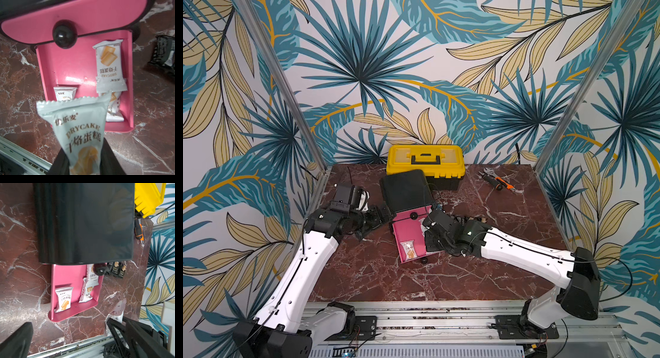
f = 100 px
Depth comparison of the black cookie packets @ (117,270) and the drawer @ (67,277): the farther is the black cookie packets.
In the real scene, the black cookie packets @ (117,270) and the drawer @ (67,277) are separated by 11.7 inches, point to point.
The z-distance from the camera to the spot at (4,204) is 8.5 inches.
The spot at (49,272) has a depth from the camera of 11.6 inches.
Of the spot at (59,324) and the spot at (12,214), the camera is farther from the spot at (59,324).
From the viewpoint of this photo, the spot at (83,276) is 12.3 inches away.
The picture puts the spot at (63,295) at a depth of 10.4 inches.
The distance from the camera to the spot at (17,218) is 9.1 inches.
